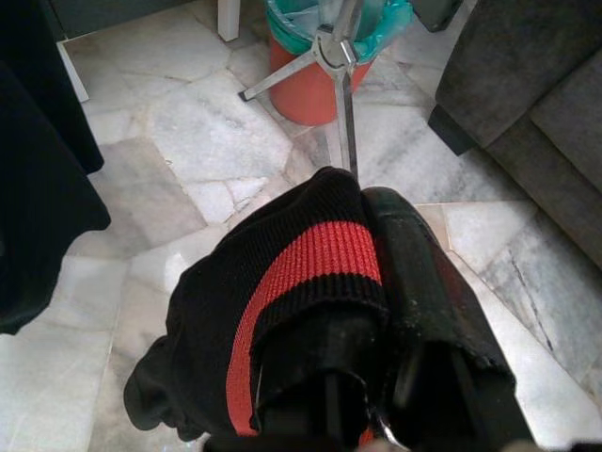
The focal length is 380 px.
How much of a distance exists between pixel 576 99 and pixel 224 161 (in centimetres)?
65.5

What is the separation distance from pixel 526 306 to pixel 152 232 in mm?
800

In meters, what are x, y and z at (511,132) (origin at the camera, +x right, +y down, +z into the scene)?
(0.435, -0.186, 0.795)

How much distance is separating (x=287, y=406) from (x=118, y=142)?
0.821 m

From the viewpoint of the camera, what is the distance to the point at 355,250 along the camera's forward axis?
0.062 meters

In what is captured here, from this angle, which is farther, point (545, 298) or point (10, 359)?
point (545, 298)

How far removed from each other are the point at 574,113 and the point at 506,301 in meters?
0.400

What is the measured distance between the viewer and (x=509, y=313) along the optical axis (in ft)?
2.696

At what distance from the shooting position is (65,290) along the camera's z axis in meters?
0.642

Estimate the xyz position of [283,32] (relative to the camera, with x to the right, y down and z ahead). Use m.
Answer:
(-0.033, -0.324, 0.654)

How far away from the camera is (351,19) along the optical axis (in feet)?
1.697

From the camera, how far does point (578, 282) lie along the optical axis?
2.918 feet

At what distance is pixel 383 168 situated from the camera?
89.2cm

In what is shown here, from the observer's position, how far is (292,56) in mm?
701

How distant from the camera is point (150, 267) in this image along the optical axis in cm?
69.1

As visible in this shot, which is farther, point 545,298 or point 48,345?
point 545,298

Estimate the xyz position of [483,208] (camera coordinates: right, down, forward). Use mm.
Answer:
(433, -31, 911)

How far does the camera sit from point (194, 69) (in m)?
0.879

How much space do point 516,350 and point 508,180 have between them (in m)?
0.415

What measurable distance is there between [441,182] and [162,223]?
0.636m
